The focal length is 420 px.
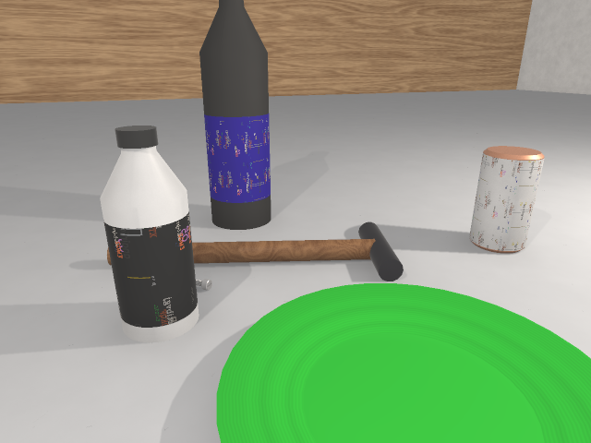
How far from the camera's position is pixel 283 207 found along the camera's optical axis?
67.7 cm

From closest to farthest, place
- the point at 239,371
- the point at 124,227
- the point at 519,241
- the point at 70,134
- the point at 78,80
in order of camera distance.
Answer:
the point at 239,371, the point at 124,227, the point at 519,241, the point at 70,134, the point at 78,80

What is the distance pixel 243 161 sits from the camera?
552 millimetres

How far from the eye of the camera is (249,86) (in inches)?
20.57

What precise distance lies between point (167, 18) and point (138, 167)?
260.8 centimetres

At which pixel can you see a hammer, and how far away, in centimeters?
[306, 251], 47.7 centimeters

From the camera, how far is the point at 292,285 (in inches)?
17.28

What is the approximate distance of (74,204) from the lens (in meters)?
0.690

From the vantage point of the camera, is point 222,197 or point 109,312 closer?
point 109,312

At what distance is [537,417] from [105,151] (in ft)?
3.615

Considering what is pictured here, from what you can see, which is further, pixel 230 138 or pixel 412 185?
pixel 412 185

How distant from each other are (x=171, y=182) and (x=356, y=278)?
0.228 m

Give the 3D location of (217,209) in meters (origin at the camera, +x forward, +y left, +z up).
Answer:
(0.585, 0.110, 0.018)

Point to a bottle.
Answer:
[149, 240]

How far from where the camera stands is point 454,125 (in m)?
1.575

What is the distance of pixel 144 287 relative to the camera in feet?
1.084

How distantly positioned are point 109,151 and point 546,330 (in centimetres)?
106.7

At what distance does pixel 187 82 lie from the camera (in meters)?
2.695

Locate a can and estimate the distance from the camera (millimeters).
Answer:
(505, 197), 487 millimeters

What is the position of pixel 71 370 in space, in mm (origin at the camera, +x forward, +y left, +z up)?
(318, 171, -114)
